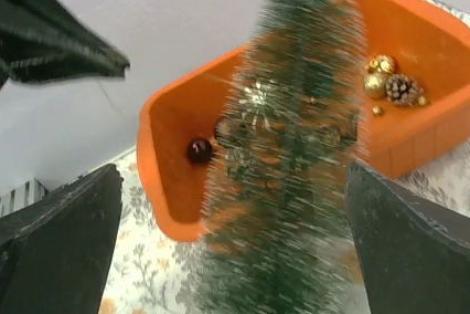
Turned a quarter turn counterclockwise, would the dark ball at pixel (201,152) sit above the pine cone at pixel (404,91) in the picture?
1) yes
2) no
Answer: 2
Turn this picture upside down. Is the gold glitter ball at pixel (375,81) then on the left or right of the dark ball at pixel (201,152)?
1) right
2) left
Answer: 2
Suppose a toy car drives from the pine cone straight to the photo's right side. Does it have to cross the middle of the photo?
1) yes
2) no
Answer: 2
